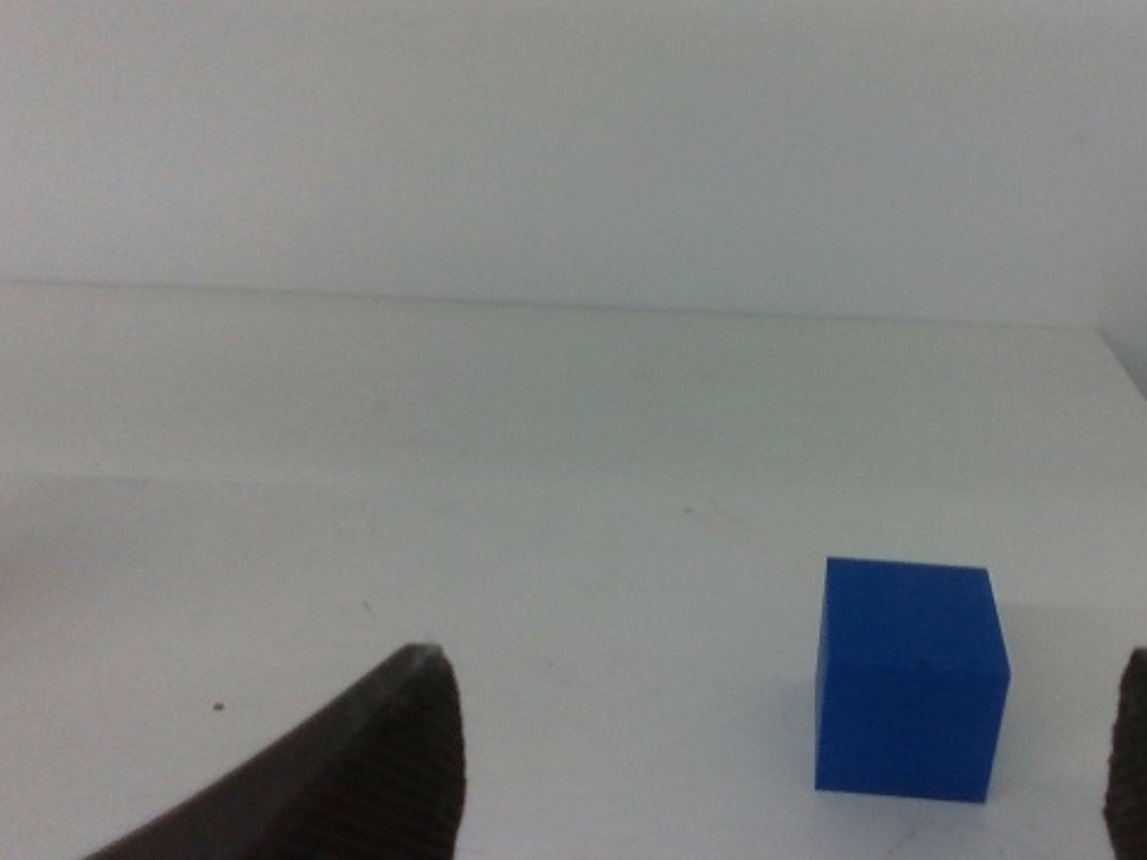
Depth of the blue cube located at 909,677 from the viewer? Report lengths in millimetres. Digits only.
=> 288
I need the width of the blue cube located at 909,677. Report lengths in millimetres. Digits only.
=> 50
